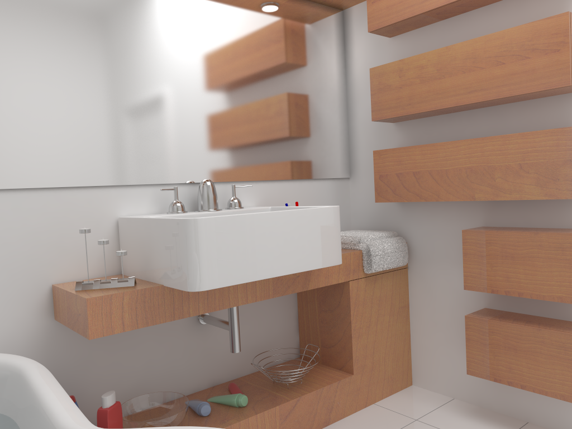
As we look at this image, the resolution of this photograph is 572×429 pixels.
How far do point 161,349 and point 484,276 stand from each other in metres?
1.31

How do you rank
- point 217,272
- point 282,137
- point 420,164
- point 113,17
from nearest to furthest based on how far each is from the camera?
point 217,272 < point 113,17 < point 420,164 < point 282,137

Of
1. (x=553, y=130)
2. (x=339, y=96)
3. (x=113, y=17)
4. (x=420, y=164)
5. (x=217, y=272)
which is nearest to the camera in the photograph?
(x=217, y=272)

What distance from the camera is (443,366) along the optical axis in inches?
90.7

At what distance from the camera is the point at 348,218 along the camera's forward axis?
2670 millimetres

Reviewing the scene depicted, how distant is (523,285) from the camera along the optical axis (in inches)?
71.9

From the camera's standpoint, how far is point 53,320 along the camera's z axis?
5.63 ft

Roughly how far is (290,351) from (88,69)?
60.2 inches

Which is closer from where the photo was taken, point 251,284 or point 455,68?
point 251,284

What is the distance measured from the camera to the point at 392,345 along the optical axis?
7.69 feet

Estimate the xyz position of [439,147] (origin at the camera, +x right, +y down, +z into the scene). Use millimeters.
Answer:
(636, -277, 2056)

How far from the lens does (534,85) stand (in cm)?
175

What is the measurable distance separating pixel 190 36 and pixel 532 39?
1.30 m

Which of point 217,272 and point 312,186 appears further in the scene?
point 312,186

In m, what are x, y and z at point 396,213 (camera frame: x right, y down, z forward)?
(0.55, -0.01, 2.45)

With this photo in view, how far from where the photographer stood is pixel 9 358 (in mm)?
1368

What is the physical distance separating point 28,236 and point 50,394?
0.73 metres

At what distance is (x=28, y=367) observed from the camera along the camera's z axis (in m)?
1.28

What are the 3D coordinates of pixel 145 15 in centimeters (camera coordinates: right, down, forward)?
(-54, -77, 192)

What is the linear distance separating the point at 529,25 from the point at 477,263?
894 mm

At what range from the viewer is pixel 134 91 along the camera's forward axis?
1.89 meters

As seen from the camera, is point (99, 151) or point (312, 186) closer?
point (99, 151)

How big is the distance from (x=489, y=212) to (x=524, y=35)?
0.71 m
